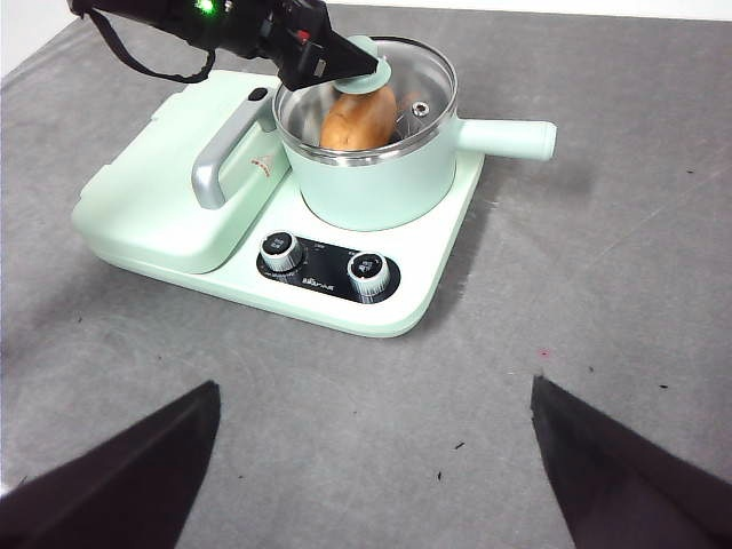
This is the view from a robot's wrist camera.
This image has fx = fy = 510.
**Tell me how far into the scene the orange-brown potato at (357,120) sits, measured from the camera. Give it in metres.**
0.430 m

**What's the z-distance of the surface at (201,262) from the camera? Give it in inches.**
17.7 in

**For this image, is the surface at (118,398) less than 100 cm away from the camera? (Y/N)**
Y

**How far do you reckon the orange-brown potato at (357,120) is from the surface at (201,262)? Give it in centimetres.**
18.2 cm

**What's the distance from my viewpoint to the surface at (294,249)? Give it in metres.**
0.442 m

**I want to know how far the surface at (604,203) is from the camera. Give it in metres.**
0.515 m

